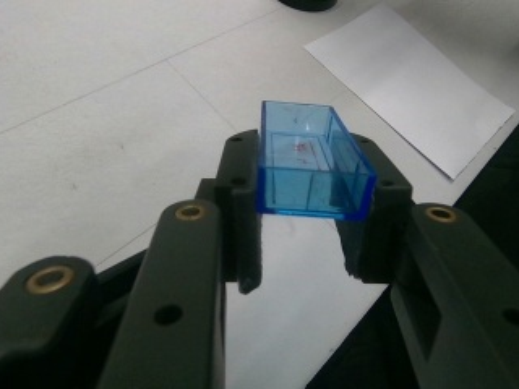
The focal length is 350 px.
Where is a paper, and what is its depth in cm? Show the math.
Position in the image: (443, 112)
Opposite edges: (345, 24), (483, 145)
Size in pixels = √((483 − 345)² + (145 − 24)²) = 184 px
Actual size ≈ 14.6 cm
Distance = focal length × actual size ÷ size in pixels = 350 × 14.6 ÷ 184 = 27.8 cm
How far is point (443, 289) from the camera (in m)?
0.064
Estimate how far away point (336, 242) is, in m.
0.199
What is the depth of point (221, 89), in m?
0.233
